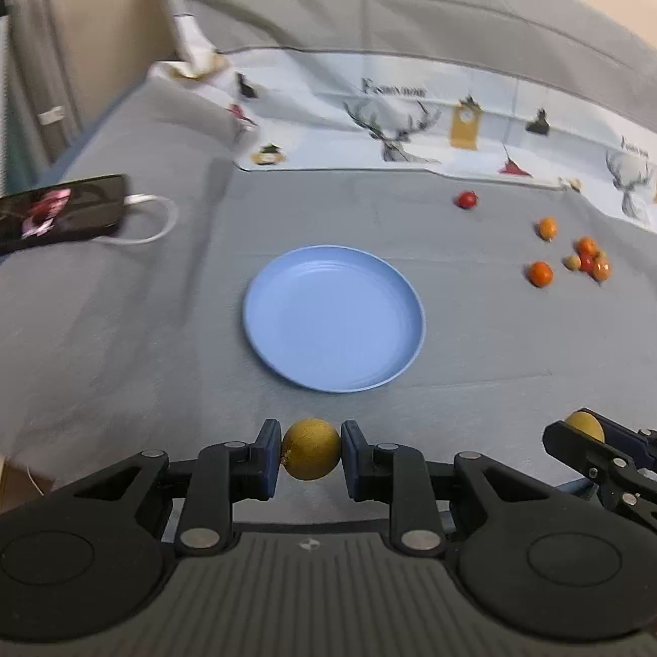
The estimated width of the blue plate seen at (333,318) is 19.9 cm.
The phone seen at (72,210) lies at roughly 27.0 cm from the camera.
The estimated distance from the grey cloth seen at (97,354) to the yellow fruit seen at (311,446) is 20.3 cm.
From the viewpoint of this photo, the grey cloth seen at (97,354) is 25.0 cm away.
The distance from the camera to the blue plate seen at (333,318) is 42.4 cm.
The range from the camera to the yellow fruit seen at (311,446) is 13.0 cm.
